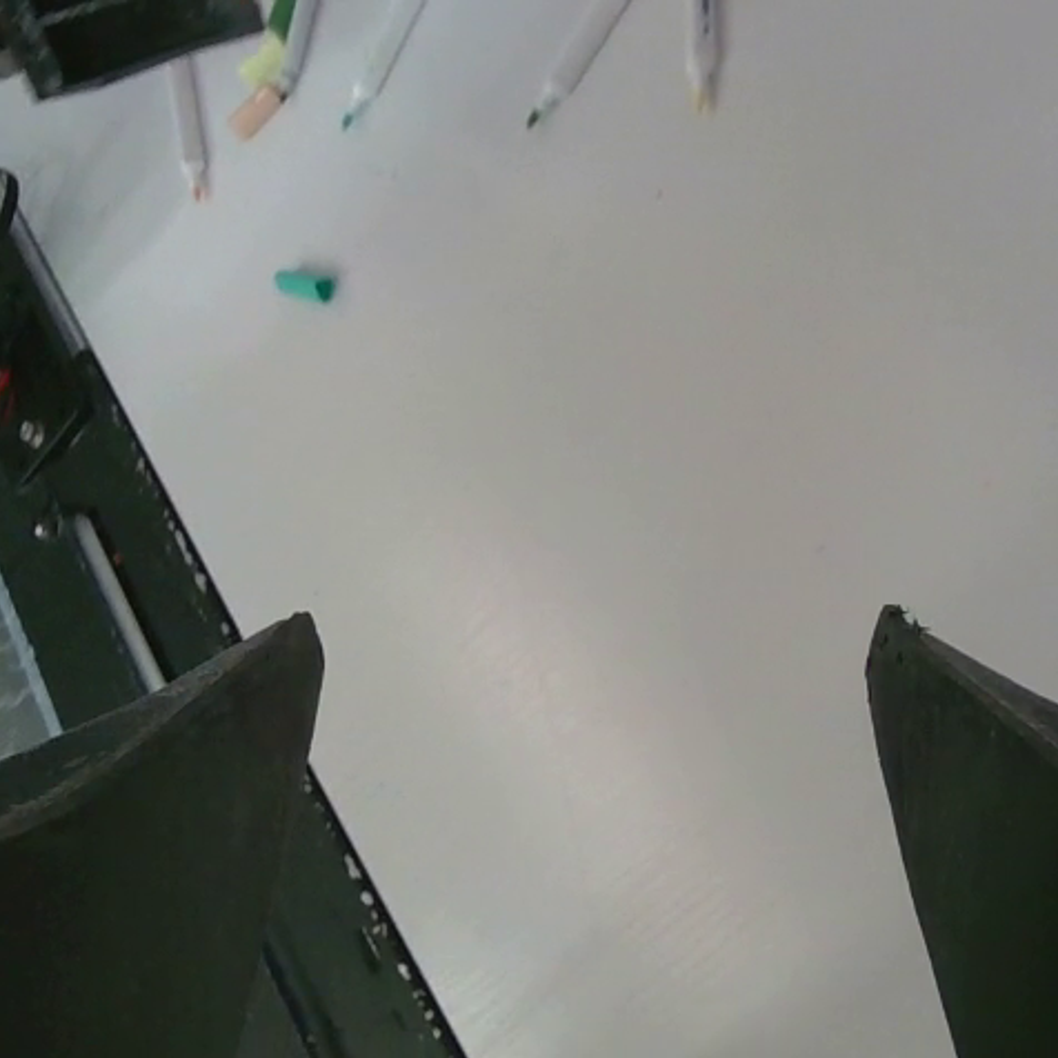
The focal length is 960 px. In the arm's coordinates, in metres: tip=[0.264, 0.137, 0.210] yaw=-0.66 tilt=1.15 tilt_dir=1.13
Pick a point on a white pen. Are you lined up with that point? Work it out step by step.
White pen: pixel (370, 87)
Going straight down, the gripper lands at: (856, 691)
Gap right in the picture ~ -0.218 m
Gap up in the picture ~ 0.298 m
Picture right, in the arm's axes = (cos(yaw), sin(yaw)) = (cos(-0.66), sin(-0.66)) = (0.790, -0.613)
Picture up, in the arm's axes = (-sin(yaw), cos(yaw)) = (0.613, 0.790)
Move = gap right * picture right + gap up * picture up = -0.218 * (0.790, -0.613) + 0.298 * (0.613, 0.790) = (0.010, 0.369) m
New position = tip + move = (0.264, 0.137) + (0.010, 0.369) = (0.274, 0.506) m
Length of the move = sqrt(0.010**2 + 0.369**2) = 0.369 m
Lined up (within 0.02 m)? 0.369 >= 0.02, so no
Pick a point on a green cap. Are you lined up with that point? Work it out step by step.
Green cap: pixel (310, 287)
Going straight down, the gripper lands at: (856, 691)
Gap right in the picture ~ -0.245 m
Gap up in the picture ~ 0.195 m
Picture right, in the arm's axes = (cos(yaw), sin(yaw)) = (cos(-0.66), sin(-0.66)) = (0.790, -0.613)
Picture up, in the arm's axes = (-sin(yaw), cos(yaw)) = (0.613, 0.790)
Move = gap right * picture right + gap up * picture up = -0.245 * (0.790, -0.613) + 0.195 * (0.613, 0.790) = (-0.074, 0.304) m
New position = tip + move = (0.264, 0.137) + (-0.074, 0.304) = (0.190, 0.441) m
Length of the move = sqrt((-0.074)**2 + 0.304**2) = 0.313 m
Lined up (within 0.02 m)? 0.313 >= 0.02, so no
